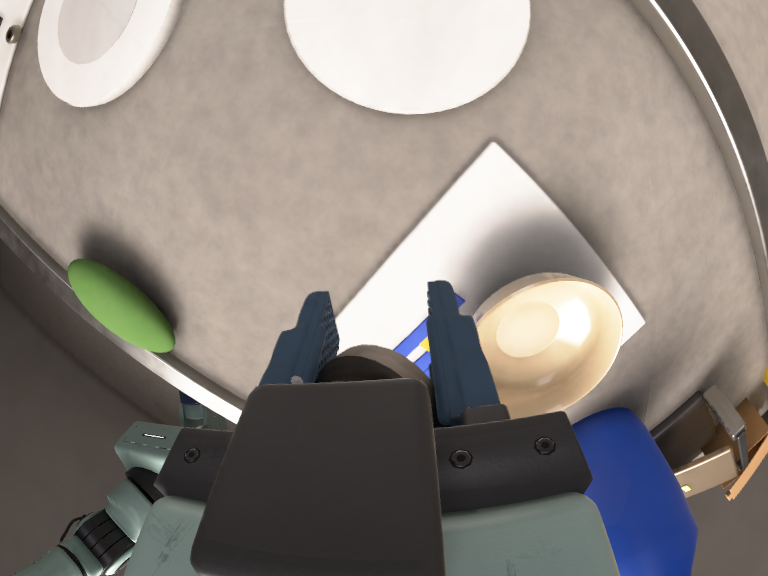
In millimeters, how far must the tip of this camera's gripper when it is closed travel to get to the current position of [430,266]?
125

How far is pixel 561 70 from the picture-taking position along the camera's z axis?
0.650 feet

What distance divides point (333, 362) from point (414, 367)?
0.025 m

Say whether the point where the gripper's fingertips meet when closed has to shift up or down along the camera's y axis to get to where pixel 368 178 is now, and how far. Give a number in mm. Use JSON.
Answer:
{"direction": "up", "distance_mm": 91}

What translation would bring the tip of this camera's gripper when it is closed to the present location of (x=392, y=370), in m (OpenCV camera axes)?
(0.004, 0.012, -0.064)

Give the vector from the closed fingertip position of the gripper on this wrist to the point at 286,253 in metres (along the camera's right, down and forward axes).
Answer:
(-0.079, -0.039, 0.119)

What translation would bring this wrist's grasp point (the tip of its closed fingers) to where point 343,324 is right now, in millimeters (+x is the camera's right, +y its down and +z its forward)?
(-34, 21, 145)

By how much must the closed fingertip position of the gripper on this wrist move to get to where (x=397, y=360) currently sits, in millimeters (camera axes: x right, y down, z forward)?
(5, 10, -60)

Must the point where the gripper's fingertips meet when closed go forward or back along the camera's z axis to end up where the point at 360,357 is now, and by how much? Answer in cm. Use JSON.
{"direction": "back", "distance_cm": 6.0}

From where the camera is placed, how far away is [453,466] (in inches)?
2.39

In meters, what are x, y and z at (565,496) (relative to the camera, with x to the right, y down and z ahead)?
(0.034, 0.039, 0.050)

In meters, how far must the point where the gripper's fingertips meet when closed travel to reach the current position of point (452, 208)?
0.127

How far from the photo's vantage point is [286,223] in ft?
0.867

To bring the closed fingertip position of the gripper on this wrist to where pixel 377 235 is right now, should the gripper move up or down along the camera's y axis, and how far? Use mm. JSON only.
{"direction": "up", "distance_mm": 52}

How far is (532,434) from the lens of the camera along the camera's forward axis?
0.064 metres

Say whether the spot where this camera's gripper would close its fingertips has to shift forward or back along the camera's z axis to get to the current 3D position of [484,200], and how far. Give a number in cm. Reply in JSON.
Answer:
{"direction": "forward", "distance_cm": 8.8}

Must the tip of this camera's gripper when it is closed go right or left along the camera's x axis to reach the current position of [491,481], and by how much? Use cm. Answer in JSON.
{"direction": "right", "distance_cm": 2.2}

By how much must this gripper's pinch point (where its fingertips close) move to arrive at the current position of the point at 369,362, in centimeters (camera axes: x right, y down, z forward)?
(-0.3, 1.0, -6.1)
